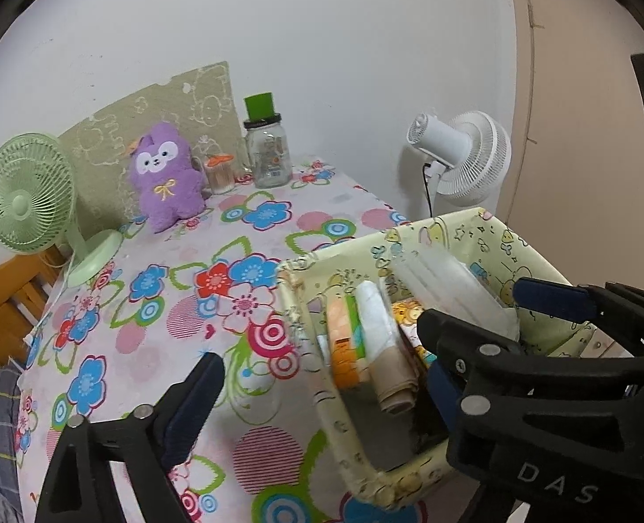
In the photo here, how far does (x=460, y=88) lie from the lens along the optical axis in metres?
0.691

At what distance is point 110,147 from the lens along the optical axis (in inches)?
16.64

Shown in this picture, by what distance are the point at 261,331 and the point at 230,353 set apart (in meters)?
0.038

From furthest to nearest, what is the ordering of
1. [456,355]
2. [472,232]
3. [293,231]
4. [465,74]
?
[465,74]
[293,231]
[472,232]
[456,355]

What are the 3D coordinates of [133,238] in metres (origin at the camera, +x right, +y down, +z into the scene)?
(-0.387, -0.054, 0.462)

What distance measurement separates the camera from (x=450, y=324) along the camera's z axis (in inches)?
3.74

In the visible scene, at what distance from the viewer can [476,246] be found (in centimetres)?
23.0

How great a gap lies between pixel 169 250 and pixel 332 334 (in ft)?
1.143

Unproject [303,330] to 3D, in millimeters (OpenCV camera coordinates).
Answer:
(-10, 37, 142)

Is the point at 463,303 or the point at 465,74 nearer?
the point at 463,303

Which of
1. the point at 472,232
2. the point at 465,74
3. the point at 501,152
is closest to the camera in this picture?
the point at 472,232

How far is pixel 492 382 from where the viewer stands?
0.062 metres

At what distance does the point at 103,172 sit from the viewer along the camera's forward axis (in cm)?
44.3

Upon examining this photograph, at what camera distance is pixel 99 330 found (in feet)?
0.924

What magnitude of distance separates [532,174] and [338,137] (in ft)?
2.727

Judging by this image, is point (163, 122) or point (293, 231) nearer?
point (293, 231)

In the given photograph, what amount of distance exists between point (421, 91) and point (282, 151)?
1.677ft

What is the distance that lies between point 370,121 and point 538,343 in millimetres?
678

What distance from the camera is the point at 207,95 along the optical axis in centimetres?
47.3

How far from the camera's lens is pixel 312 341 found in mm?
139

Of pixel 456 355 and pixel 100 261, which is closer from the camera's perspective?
pixel 456 355

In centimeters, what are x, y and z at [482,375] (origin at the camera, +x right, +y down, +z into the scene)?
(4.8, 3.3, 6.5)

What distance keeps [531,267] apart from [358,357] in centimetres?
15.7
